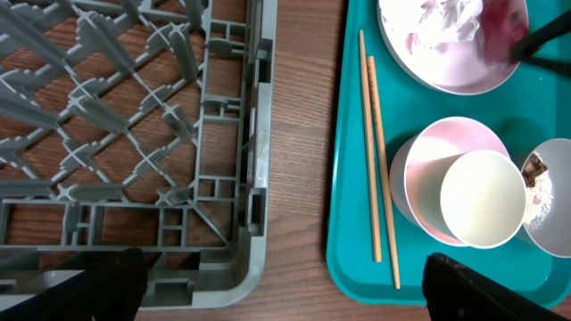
Input: Which side of the image, right or left, is nearer to the teal tray at (524, 110)?
Output: right
Input: If an object sitting exactly at the photo's centre swapped places with the pink bowl at (455, 136), which way would that object move, left or right?
Output: right
